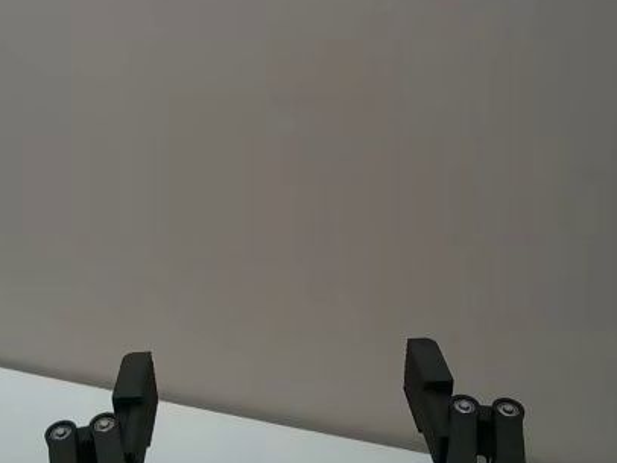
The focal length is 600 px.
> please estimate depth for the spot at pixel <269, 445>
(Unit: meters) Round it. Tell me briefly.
0.45 metres or so.
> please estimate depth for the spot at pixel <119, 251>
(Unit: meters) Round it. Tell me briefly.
0.47 metres or so.
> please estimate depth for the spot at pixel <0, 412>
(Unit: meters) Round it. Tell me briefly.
0.46 metres or so.
